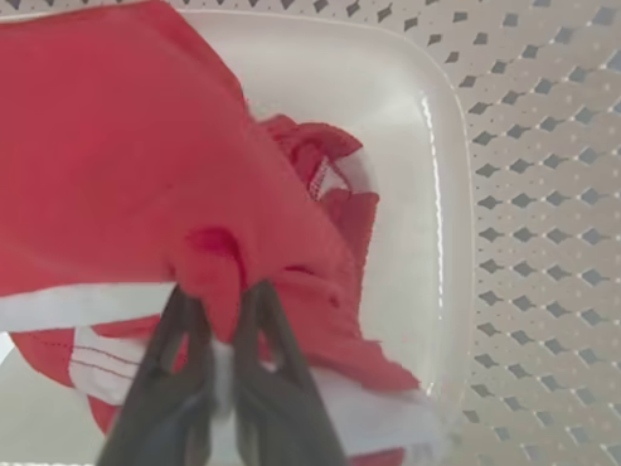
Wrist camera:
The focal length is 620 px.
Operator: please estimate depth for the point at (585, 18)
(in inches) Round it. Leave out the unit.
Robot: 8
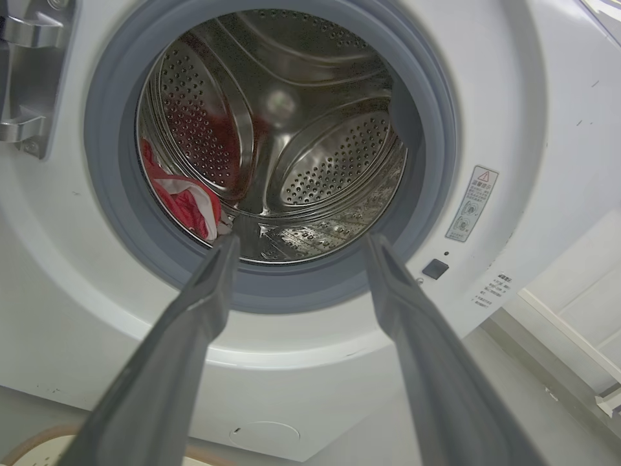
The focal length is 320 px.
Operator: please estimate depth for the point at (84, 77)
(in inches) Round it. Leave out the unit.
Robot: 10
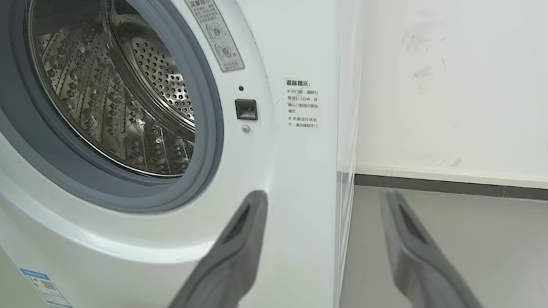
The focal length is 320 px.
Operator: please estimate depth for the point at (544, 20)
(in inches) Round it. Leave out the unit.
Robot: 26
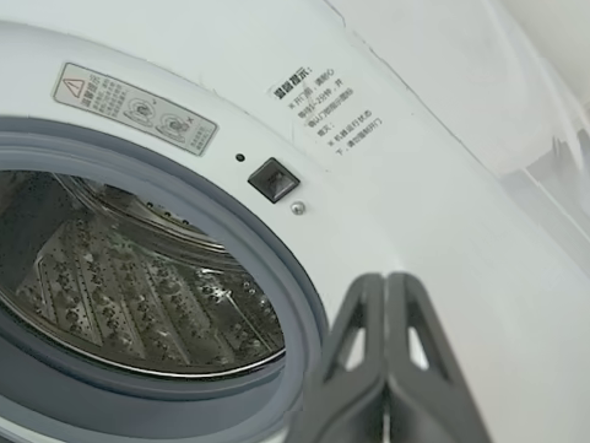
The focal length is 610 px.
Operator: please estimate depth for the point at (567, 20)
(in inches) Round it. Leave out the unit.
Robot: 32
